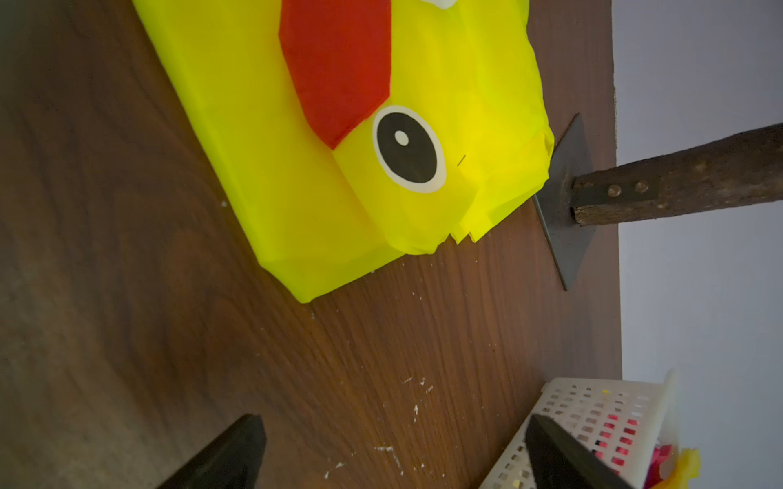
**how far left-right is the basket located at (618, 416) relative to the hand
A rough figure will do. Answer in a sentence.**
The lateral offset of the basket located at (618, 416) from the gripper fingertips is 19 centimetres right.

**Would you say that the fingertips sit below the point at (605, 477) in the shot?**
No.

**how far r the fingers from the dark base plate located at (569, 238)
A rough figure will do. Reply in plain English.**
Straight-line range from the fingertips to the dark base plate located at (569, 238): 33 centimetres.

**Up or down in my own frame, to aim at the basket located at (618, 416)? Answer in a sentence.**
Seen from the hand camera, aiming at the basket located at (618, 416) calls for a shift down.

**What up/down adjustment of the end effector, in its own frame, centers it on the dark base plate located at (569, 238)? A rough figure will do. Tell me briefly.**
It's 4 centimetres down in the gripper's frame.

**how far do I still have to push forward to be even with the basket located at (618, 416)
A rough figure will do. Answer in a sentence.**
Counting only the direction the gripper points, the basket located at (618, 416) is ahead of the jaw tips by 9 centimetres.

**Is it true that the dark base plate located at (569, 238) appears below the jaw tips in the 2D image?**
No.

